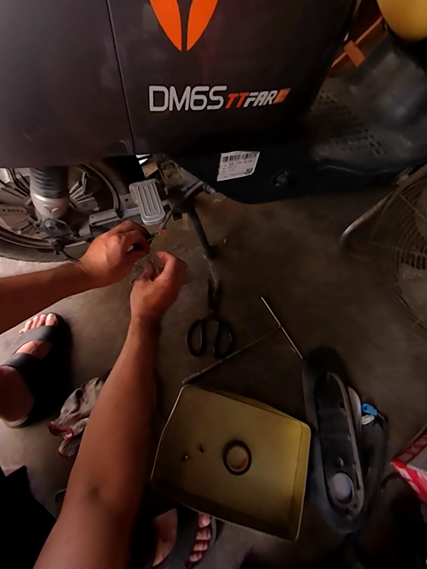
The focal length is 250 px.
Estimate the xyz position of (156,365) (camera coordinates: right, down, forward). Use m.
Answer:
(-0.148, 0.211, 0.643)

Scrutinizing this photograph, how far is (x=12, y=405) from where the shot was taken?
1.757 ft

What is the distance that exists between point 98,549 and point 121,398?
0.147 meters

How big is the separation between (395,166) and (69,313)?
0.945 m

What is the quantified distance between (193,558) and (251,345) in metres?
0.438

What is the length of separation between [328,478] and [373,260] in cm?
61.9

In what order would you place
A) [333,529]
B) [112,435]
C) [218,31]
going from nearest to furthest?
1. [112,435]
2. [218,31]
3. [333,529]

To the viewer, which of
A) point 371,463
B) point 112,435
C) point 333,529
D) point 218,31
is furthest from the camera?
point 371,463

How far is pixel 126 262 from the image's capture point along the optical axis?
43.2 centimetres

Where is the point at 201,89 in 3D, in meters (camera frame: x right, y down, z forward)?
(-0.014, -0.231, 0.294)

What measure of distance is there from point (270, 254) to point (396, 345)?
1.430 feet

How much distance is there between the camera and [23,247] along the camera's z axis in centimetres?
58.8

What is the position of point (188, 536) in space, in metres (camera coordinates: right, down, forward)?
(-0.049, 0.498, 0.490)

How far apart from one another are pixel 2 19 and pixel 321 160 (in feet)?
1.899

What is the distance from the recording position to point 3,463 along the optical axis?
1.795 feet

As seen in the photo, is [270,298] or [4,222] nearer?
[4,222]

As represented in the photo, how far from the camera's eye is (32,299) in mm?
339

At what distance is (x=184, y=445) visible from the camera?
0.578 metres

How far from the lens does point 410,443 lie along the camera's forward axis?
2.020 feet

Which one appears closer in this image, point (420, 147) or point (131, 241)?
point (131, 241)

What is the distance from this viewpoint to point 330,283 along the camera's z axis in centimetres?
77.2

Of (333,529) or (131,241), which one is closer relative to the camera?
(131,241)

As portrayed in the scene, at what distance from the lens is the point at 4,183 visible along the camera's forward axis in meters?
0.443
